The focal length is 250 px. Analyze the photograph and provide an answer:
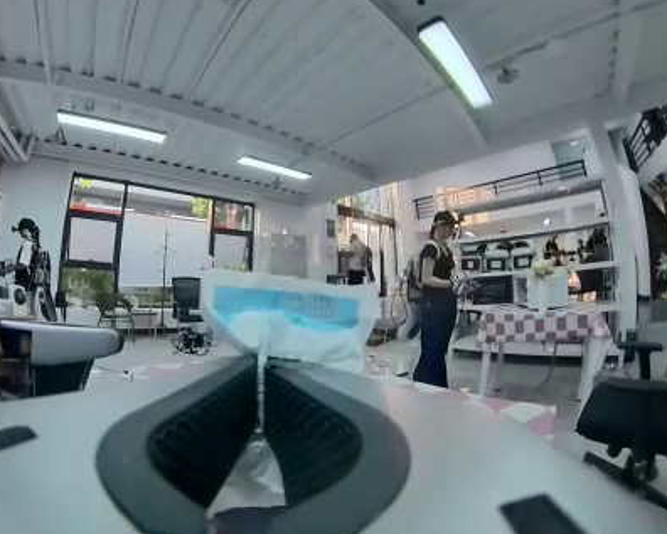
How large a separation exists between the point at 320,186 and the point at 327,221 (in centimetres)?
91.9

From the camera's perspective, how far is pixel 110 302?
9.534ft

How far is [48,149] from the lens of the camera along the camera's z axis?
6.510 feet

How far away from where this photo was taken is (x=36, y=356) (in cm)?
10.9

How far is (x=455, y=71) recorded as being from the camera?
1.65 metres

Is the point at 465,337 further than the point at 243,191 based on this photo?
No

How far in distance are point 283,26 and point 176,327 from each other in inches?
172.15

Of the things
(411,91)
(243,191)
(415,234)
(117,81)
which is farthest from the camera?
(415,234)

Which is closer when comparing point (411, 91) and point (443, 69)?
point (443, 69)

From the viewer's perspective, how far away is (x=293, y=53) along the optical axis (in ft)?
5.64

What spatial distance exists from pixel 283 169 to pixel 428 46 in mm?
2396

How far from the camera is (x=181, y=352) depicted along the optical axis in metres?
2.90

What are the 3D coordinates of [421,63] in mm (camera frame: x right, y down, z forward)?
(835, -1606, 1742)

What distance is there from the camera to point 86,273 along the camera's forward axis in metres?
2.88

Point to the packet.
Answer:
(283,319)

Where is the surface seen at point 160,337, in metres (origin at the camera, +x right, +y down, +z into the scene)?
(-2.578, 1.204, 3.320)

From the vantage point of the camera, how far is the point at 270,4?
1195 millimetres

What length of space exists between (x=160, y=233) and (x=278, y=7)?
3.90 meters
